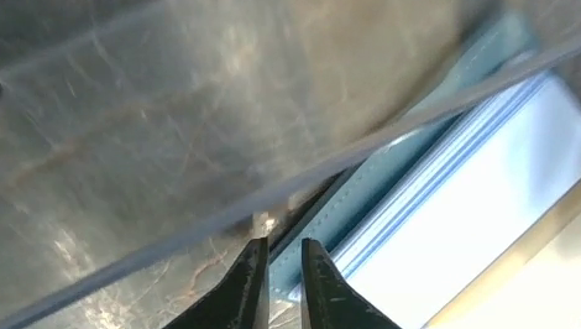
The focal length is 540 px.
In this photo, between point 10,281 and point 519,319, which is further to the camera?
point 519,319

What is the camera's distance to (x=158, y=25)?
0.354ft

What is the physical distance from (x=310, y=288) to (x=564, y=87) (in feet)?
0.363

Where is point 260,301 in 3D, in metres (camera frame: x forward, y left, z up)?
(0.103, 0.006, -0.026)

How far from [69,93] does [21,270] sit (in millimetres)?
49

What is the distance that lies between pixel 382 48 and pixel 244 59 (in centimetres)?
3.5

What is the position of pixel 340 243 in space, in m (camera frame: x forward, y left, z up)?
(0.164, -0.015, -0.024)

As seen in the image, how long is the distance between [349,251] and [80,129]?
0.086 meters

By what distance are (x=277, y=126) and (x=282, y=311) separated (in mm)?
74

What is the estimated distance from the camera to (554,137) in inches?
6.43

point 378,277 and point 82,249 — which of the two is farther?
point 378,277

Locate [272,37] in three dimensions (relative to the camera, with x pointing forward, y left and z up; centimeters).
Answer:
(11.9, 0.4, 2.8)

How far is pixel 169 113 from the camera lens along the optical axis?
120 millimetres

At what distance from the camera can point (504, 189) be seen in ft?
0.556

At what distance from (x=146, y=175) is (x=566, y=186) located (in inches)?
5.41

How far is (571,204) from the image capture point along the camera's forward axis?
18.7 centimetres

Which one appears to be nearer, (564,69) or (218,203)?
(218,203)

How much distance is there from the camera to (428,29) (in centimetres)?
13.4

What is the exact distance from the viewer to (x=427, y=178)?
0.155 meters

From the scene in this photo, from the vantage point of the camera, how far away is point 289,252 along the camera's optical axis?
6.33 inches

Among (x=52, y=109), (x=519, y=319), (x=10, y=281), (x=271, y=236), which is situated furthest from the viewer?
(x=519, y=319)

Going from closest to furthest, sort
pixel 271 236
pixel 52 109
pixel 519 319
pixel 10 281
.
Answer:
pixel 52 109 → pixel 10 281 → pixel 271 236 → pixel 519 319

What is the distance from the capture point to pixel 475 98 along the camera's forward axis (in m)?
0.148
